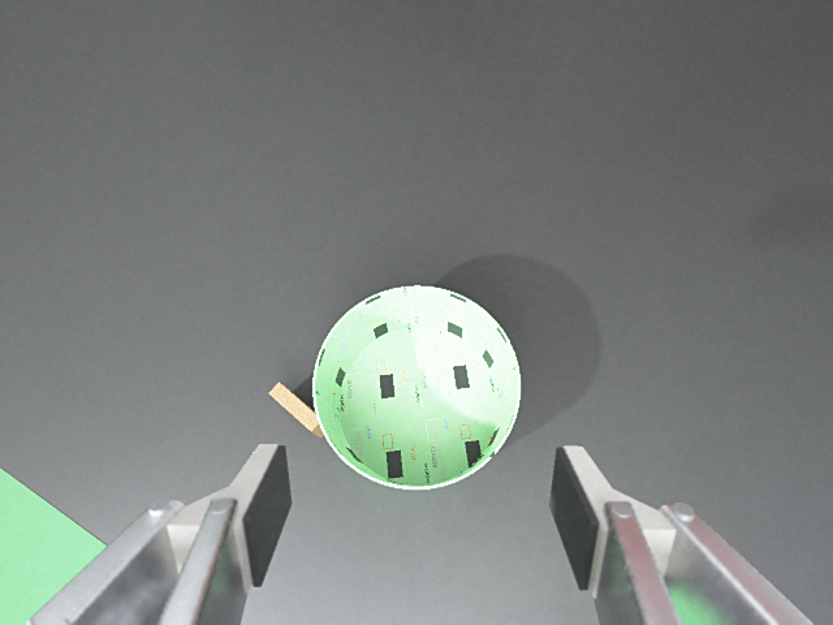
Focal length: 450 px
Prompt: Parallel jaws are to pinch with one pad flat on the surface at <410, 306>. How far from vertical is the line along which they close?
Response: 87 deg

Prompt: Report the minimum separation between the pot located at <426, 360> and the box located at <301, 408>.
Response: 0.7 cm

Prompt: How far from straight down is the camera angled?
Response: 24 deg

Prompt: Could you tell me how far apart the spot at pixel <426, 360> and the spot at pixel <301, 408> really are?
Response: 12.8 cm

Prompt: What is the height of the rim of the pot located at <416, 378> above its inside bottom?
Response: 8.0 cm

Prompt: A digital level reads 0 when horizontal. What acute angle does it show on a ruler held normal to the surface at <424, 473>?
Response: 90 deg

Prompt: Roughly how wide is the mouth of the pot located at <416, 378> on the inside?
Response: 16.1 cm

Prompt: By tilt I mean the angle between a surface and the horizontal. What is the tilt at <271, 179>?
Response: 0 deg

